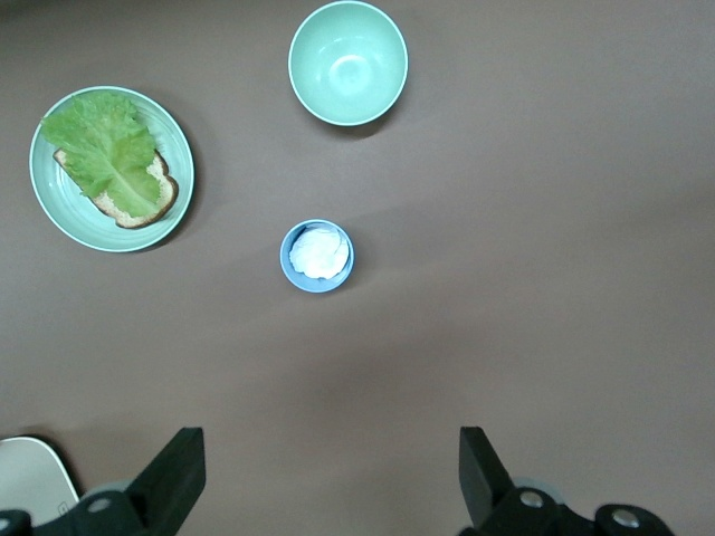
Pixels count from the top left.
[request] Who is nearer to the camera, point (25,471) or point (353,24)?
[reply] point (353,24)
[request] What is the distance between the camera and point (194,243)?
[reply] 22 inches
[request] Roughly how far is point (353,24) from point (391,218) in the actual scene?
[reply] 9 inches
